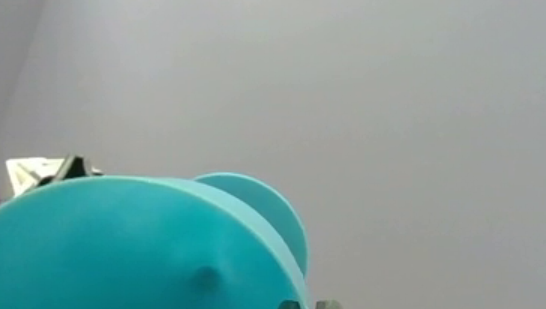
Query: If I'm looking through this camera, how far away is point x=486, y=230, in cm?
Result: Looking through the camera, point x=486, y=230 is about 65.9 cm away.
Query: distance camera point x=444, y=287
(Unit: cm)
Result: The distance between the lens and point x=444, y=287 is 66.6 cm.
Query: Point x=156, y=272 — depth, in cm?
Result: The image puts point x=156, y=272 at a depth of 14.2 cm.
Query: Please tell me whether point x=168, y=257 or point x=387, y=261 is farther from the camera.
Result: In this photo, of point x=168, y=257 and point x=387, y=261, the more distant one is point x=387, y=261.
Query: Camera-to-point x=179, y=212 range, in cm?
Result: The range from the camera to point x=179, y=212 is 14.1 cm.
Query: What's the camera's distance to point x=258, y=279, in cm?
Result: From the viewpoint of this photo, point x=258, y=279 is 14.0 cm away.
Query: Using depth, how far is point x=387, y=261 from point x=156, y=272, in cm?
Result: Measured in 3D, the distance from point x=387, y=261 to point x=156, y=272 is 57.7 cm.
